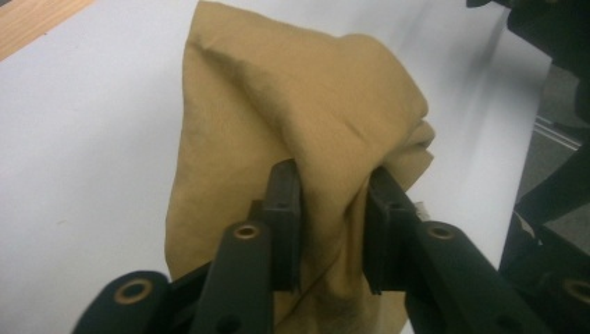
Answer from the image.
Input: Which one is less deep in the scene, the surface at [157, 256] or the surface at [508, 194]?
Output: the surface at [157, 256]
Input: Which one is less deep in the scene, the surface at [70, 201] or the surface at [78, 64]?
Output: the surface at [70, 201]
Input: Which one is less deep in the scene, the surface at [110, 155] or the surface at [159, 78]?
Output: the surface at [110, 155]
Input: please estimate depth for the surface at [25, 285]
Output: 8.5 inches
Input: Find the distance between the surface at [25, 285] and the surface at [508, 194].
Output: 16.5 inches
